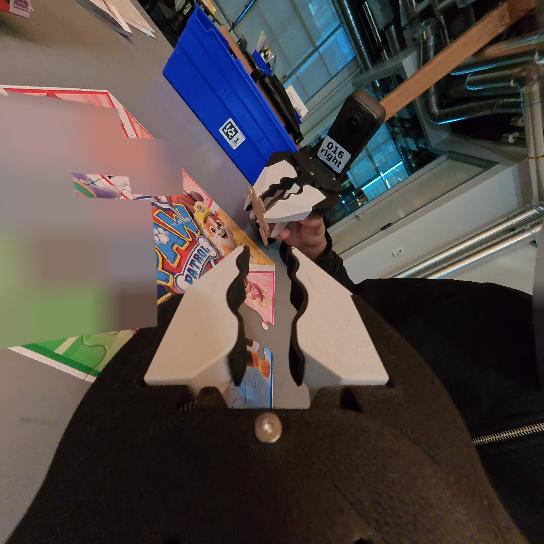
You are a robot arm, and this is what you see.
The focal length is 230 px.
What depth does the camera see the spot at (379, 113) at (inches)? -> 9.1
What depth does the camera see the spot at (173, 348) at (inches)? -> 2.8
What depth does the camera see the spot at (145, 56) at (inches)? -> 13.6
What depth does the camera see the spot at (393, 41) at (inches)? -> 151.3
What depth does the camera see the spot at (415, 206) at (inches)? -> 123.5
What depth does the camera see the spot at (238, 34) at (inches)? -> 193.3
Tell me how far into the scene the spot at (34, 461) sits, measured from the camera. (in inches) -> 3.1
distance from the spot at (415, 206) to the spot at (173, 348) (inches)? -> 148.7
